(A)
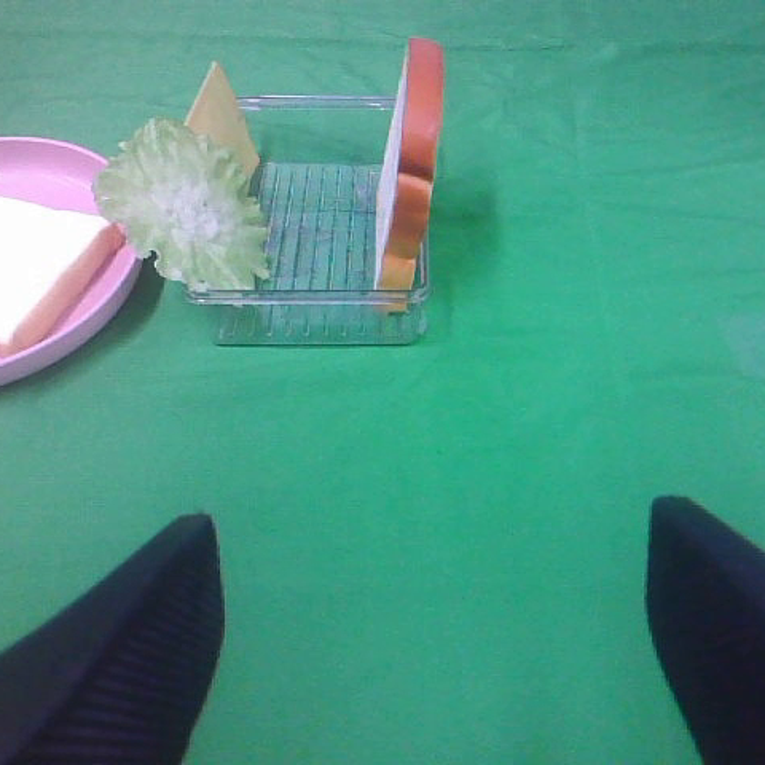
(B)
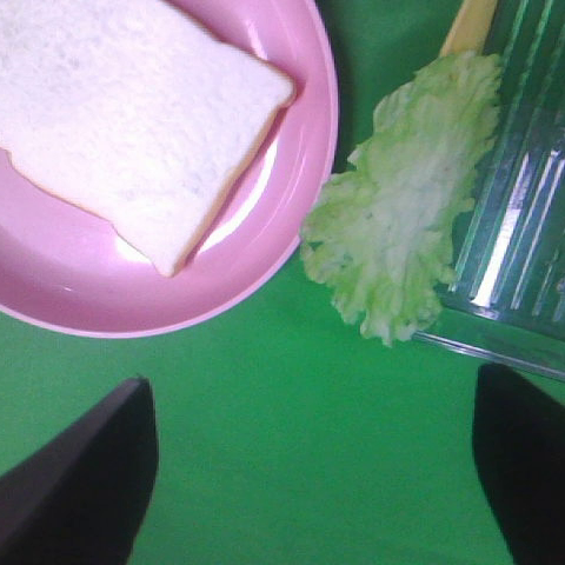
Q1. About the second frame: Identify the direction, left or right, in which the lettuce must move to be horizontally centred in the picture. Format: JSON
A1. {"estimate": "left"}

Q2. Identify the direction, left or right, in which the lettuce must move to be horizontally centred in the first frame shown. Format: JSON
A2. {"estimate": "right"}

